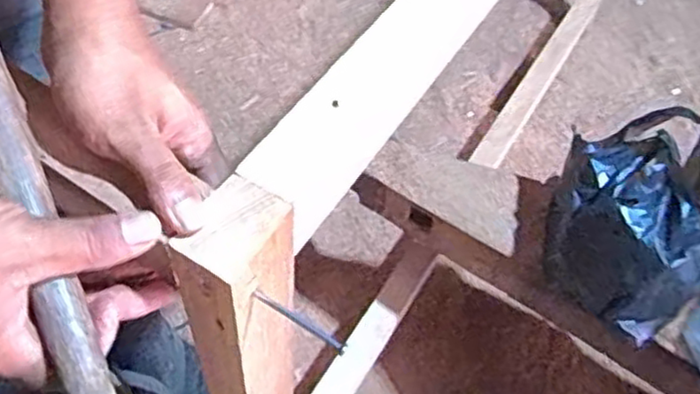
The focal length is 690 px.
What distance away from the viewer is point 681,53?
58.16 inches

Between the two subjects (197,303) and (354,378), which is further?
(354,378)

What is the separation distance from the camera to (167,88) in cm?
36.3

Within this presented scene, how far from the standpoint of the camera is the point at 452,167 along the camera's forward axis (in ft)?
2.853

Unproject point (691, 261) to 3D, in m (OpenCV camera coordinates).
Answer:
(0.311, 0.057, 0.658)

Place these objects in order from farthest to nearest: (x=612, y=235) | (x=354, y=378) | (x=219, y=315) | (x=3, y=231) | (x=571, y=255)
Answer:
(x=354, y=378), (x=571, y=255), (x=612, y=235), (x=219, y=315), (x=3, y=231)

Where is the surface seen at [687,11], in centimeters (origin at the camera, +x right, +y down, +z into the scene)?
(75.5, -41.8, 156.2)

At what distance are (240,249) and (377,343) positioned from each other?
2.157ft

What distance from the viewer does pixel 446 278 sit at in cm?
114.1

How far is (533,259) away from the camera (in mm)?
794

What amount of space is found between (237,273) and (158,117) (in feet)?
0.303

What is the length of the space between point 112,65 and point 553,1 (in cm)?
150.1

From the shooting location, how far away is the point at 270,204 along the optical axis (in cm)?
36.5

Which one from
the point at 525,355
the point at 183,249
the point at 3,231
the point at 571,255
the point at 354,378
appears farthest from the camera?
the point at 525,355

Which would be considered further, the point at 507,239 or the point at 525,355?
the point at 525,355

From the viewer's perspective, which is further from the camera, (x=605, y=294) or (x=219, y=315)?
(x=605, y=294)

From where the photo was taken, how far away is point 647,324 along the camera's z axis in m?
0.710

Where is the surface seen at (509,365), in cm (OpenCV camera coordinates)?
(23.2, 24.3, 105.6)

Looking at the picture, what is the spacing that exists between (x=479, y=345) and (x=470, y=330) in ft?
0.086

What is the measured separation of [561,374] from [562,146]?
1.500 feet

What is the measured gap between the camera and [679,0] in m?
1.597

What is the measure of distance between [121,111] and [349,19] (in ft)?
4.237

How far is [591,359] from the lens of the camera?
1049 millimetres
